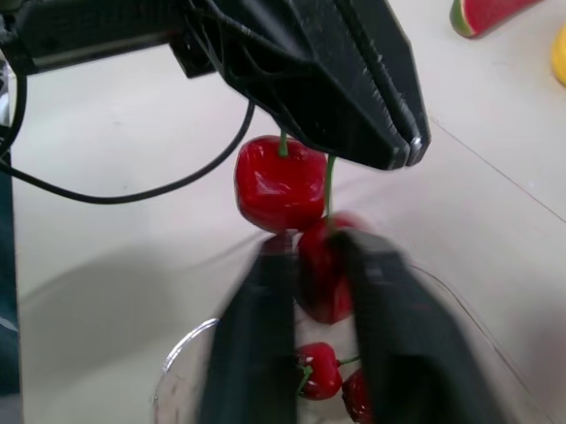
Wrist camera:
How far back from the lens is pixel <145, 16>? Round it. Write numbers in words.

ten centimetres

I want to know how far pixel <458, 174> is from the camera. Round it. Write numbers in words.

thirty-one centimetres

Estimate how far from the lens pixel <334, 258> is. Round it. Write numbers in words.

nine centimetres

